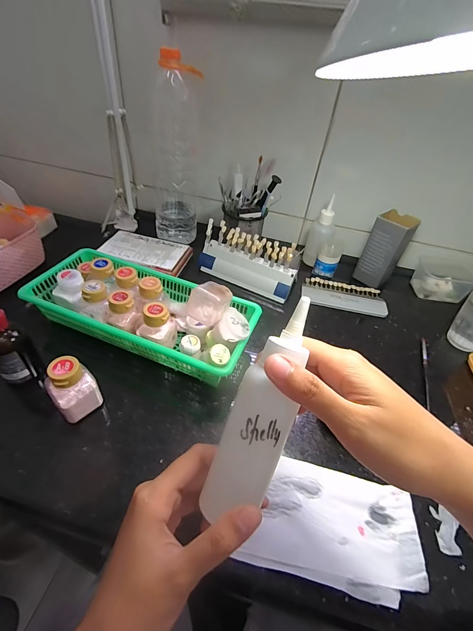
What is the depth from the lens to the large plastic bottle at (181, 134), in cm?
58.4
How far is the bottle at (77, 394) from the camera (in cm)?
33.2
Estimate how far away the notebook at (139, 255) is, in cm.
56.9
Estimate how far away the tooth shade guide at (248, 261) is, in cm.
55.0
